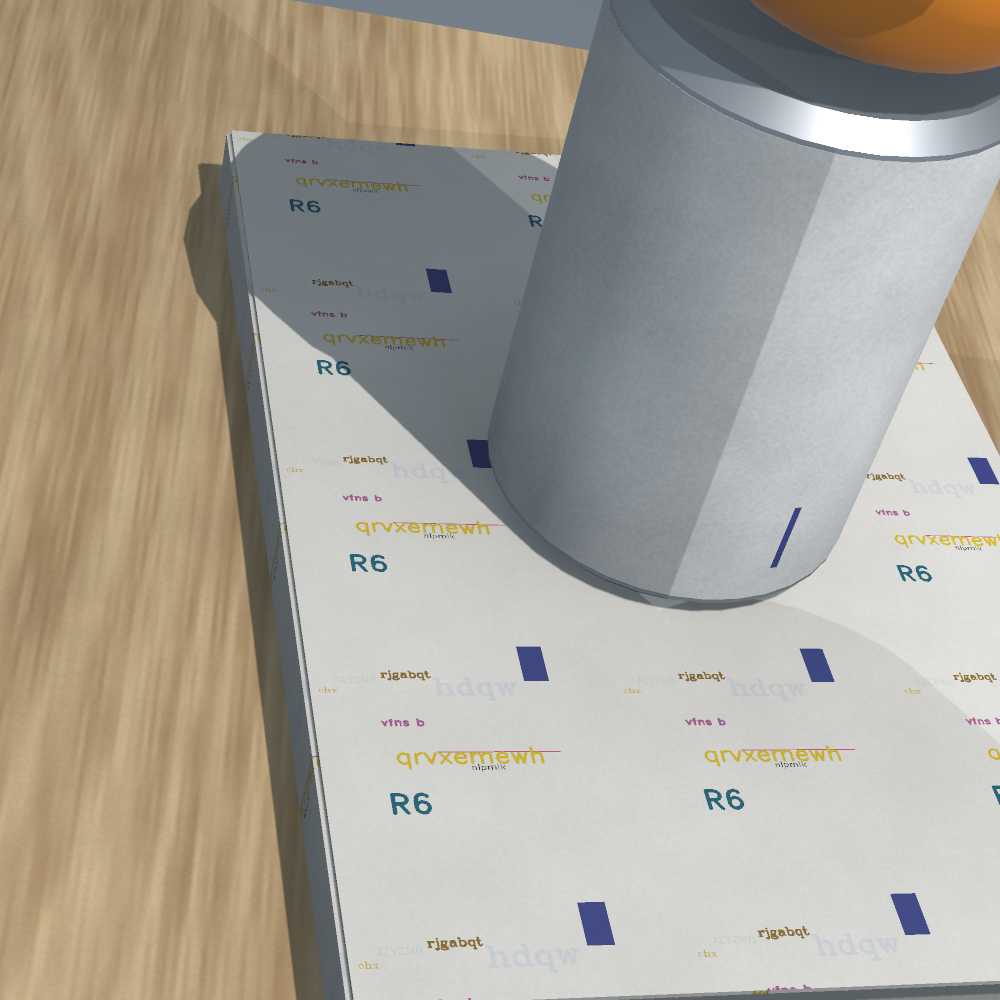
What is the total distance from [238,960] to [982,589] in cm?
17.1

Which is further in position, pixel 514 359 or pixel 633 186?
pixel 514 359

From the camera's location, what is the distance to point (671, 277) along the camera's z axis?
1.106 ft

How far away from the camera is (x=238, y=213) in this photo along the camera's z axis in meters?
0.450

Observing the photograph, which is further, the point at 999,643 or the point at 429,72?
the point at 429,72

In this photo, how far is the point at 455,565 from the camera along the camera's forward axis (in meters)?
0.382

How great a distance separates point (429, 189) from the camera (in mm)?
471

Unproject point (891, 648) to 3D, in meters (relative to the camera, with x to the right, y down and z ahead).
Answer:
(0.076, 0.029, 0.390)

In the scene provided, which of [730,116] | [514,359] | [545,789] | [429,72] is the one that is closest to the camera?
[730,116]

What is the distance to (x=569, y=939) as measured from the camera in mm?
325

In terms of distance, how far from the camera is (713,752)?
0.361 meters

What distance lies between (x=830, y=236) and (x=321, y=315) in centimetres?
13.8

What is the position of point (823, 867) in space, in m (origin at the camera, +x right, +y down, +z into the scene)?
(0.056, 0.063, 0.347)

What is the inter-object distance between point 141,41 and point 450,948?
290mm

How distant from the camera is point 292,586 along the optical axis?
371mm

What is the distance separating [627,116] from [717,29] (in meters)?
0.020

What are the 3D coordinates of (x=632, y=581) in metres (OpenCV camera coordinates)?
(0.025, 0.015, 0.380)

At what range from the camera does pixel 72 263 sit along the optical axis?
450mm

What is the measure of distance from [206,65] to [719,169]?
23.4cm

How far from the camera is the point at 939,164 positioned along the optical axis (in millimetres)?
320

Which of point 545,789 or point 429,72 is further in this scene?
point 429,72

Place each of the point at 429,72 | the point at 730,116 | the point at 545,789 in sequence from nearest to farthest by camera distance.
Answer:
the point at 730,116 < the point at 545,789 < the point at 429,72

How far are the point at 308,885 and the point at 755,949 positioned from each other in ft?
0.248
